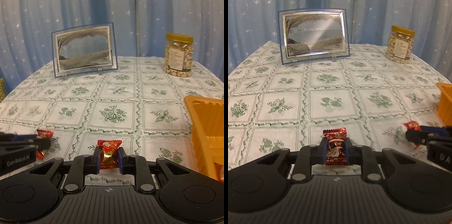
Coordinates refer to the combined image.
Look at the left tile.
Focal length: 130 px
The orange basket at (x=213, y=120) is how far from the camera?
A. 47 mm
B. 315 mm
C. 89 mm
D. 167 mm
D
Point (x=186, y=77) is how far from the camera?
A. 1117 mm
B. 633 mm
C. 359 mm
C
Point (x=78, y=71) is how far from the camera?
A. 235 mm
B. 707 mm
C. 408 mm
C
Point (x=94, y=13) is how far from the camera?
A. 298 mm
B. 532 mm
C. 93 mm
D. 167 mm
B
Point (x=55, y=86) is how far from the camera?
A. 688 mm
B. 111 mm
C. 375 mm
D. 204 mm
C
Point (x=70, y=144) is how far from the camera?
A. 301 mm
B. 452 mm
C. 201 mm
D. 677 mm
C
